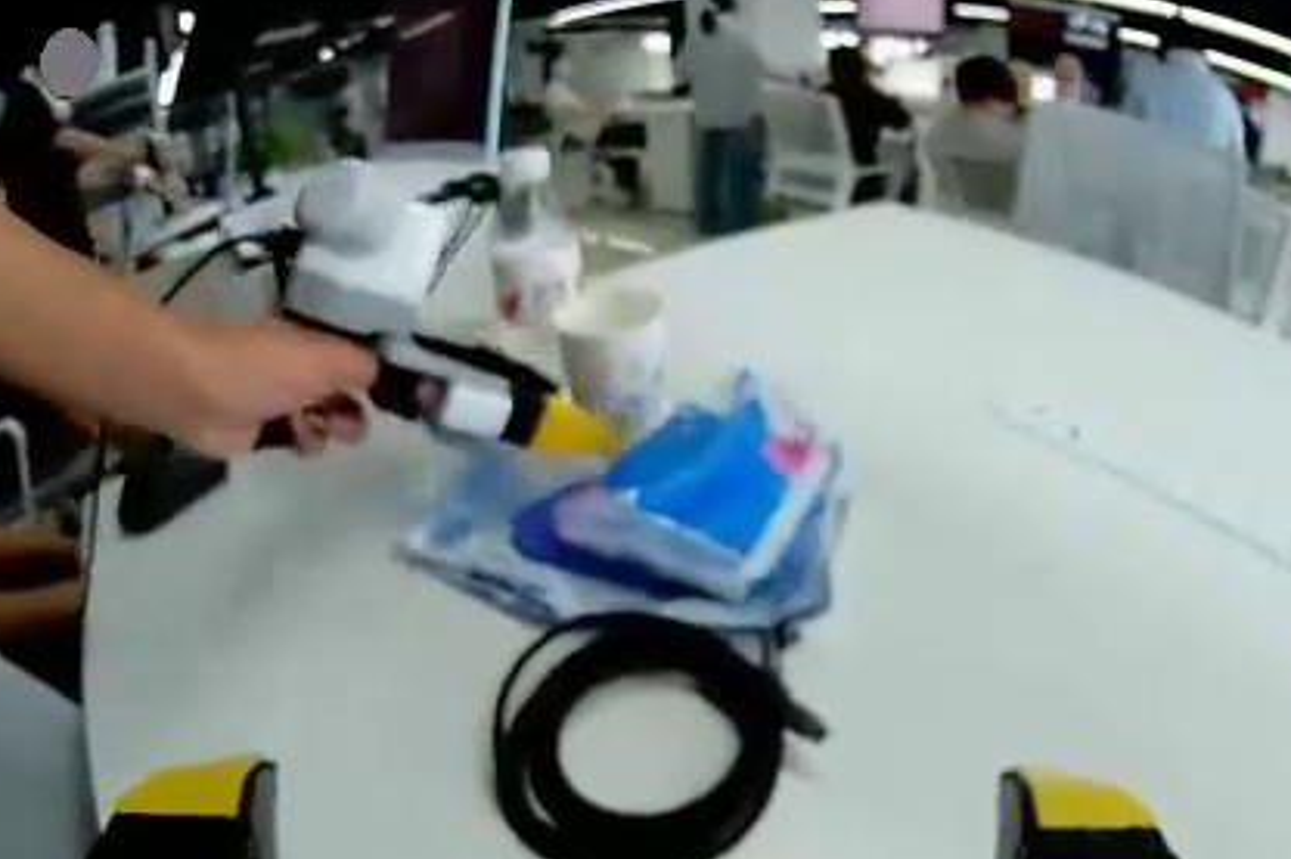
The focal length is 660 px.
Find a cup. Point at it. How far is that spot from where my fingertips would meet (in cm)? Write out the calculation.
Where the fingertips would meet: at (679, 750), depth ≈ 12.8 cm
Cup: at (628, 395), depth ≈ 38.4 cm
Forward = object depth - fingertip depth = 38.4 - 12.8 = 25.6 cm
Right of the fingertips ≈ -0.9 cm
Down from the fingertips ≈ -10.7 cm
Distance = √(forward² + right² + down²) = √(25.6² + (-0.9)² + (-10.7)²) = 27.8 cm
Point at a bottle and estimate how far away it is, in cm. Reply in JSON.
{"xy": [538, 249], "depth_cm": 39.6}
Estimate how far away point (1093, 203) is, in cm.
87.4
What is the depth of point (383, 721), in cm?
25.0
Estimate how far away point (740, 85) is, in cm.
289.2
